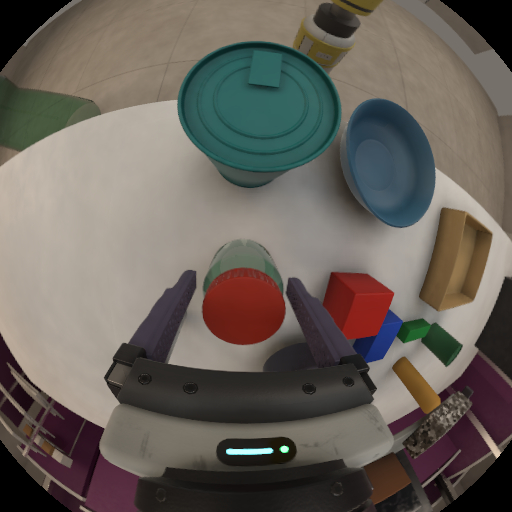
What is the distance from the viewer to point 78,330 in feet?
0.734

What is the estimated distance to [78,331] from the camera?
0.224 metres

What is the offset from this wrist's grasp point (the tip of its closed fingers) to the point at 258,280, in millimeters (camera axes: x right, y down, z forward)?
(14, -9, -49)

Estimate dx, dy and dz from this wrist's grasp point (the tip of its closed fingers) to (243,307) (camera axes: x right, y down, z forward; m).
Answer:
(0.004, 0.010, -0.044)

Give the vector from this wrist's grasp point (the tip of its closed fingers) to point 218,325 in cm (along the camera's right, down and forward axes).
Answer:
(-1.4, 2.5, -4.1)

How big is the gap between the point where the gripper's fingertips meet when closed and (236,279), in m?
0.052

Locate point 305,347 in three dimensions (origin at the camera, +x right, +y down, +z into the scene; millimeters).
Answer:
(61, 113, 210)

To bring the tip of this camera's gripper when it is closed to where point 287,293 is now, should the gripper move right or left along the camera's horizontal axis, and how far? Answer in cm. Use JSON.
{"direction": "right", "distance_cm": 4.0}

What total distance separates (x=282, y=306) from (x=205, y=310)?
52 mm

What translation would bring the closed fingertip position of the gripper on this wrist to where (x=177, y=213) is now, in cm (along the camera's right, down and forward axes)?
(-7.1, -6.9, 2.0)

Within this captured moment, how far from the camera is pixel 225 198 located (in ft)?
0.609

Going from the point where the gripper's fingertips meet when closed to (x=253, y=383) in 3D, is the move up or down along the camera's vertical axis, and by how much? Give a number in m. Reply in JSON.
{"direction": "down", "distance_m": 0.016}

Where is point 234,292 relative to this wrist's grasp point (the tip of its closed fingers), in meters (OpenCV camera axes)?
(-0.001, -0.001, -0.048)

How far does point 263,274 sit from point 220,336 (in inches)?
2.18

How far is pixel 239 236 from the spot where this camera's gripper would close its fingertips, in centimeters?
5.5

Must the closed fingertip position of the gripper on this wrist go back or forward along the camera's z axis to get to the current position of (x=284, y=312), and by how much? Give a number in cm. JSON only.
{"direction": "back", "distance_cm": 4.1}

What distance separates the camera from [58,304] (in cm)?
20.6

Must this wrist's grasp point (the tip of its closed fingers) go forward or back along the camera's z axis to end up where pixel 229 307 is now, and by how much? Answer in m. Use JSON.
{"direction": "back", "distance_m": 0.045}

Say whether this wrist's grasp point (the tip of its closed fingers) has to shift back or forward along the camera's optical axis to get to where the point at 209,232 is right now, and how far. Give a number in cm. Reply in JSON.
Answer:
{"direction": "forward", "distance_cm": 2.9}

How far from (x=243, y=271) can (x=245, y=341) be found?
0.054 meters
